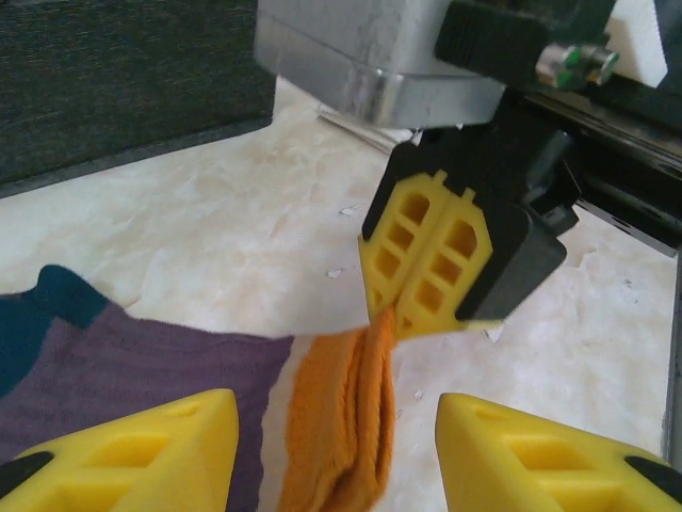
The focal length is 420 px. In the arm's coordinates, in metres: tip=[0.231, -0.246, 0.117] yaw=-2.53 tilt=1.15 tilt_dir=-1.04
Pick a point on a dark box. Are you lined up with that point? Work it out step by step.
Dark box: at (114, 82)
Spot straight below the gripper: (315, 451)
Offset right in the picture: about -0.117 m
Offset up in the picture: about 0.185 m
Picture right, in the arm's axes = (cos(yaw), sin(yaw)) = (cos(-2.53), sin(-2.53)) = (-0.819, -0.574)
Picture up, in the arm's axes = (-sin(yaw), cos(yaw)) = (0.574, -0.819)
Move = offset right * picture right + offset up * picture up = -0.117 * (-0.819, -0.574) + 0.185 * (0.574, -0.819) = (0.202, -0.084) m
New position = tip + move = (0.231, -0.246) + (0.202, -0.084) = (0.433, -0.330) m
Length of the move = sqrt(0.202^2 + (-0.084)^2) = 0.219 m
Lined up (within 0.02 m)? 0.219 >= 0.02, so no
